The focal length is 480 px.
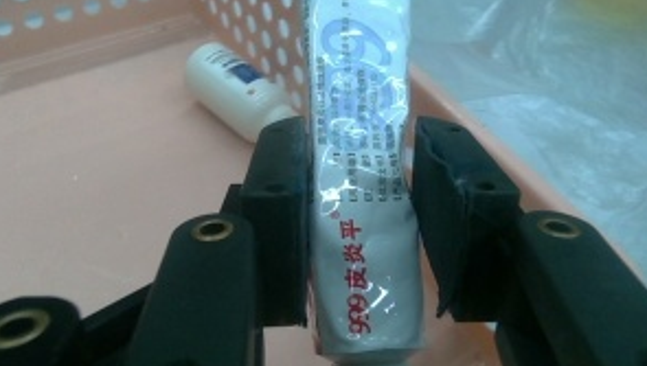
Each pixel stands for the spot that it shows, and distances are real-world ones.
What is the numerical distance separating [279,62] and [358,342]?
0.176m

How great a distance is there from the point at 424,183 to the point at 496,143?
0.060 meters

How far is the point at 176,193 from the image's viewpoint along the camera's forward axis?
0.222 metres

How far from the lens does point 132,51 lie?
0.912 feet

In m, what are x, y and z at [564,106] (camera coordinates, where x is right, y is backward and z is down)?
(0.145, -0.282, -0.046)

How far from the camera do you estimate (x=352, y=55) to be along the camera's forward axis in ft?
0.327

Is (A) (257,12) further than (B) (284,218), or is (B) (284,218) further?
(A) (257,12)

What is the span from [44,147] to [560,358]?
241 millimetres

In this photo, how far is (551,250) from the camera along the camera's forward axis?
7.0cm

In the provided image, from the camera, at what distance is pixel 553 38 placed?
322mm

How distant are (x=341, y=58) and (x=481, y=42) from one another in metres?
0.245

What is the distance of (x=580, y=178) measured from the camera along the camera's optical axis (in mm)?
250

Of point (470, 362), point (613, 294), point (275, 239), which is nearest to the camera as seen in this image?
point (613, 294)

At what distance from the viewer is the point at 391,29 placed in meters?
0.101

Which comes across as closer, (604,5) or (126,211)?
(126,211)

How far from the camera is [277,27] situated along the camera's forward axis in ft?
0.734

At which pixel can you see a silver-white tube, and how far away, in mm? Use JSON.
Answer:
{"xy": [360, 145], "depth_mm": 99}

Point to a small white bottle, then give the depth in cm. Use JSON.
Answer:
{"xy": [229, 90], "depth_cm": 22.7}

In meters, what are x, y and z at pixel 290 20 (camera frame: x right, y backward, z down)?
(-0.014, -0.212, -0.072)
